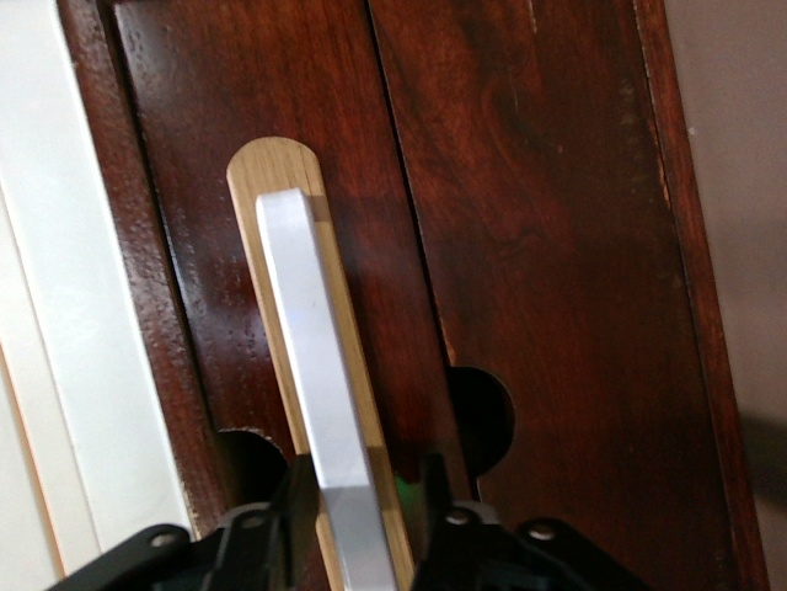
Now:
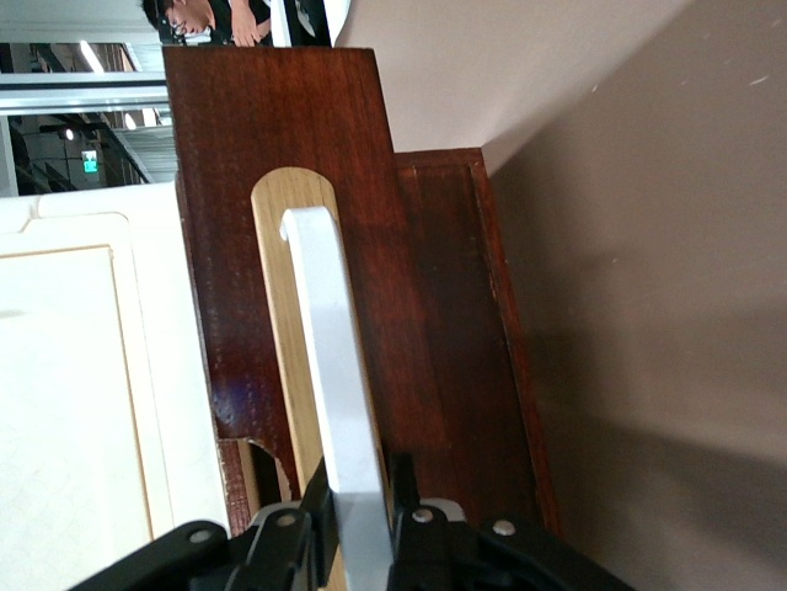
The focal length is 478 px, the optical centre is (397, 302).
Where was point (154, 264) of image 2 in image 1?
[34, 157]
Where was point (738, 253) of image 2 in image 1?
out of view
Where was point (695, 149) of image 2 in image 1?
out of view
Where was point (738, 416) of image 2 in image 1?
out of view
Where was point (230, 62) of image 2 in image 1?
moved
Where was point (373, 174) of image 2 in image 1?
moved
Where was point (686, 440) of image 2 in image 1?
out of view
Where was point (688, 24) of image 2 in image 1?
out of view
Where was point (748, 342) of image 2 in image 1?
out of view
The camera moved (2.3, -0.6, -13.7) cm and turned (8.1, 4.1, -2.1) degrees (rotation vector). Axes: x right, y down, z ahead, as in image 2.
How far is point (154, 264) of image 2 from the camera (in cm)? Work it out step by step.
In image 1: (34, 157)
Lens distortion: small
Without the rotation = (34, 157) rotated by (-8.1, -4.1, 2.1) degrees = (-4, 208)
Parallax in x = -4 - 154 = -158 px
Pixels from centre = -4 - 397 = -401 px
Depth = (focal length * move right - pixels from centre * move ahead) / parallax = (478 * 2.3 - (-401) * (-13.7)) / (-158) = (1099.4 - 5493.7) / (-158) = -4394.3 / (-158) = 27.8 cm
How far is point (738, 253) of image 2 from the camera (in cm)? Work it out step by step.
In image 1: out of view, so can't triangulate
Depth ~ 16.7 cm
